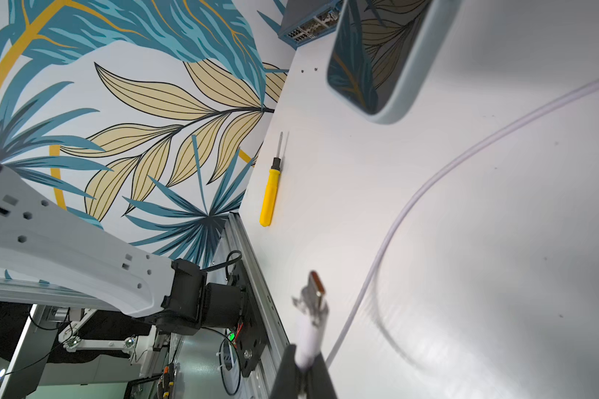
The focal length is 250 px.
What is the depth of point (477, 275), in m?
0.143
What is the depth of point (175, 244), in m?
0.648
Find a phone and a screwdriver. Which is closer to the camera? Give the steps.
Phone: at (391, 70), depth ≈ 8.9 cm
Screwdriver: at (271, 188), depth ≈ 42.1 cm
Compare the depths: 8.9 < 42.1
Closer to the camera: phone
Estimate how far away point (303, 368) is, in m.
0.081
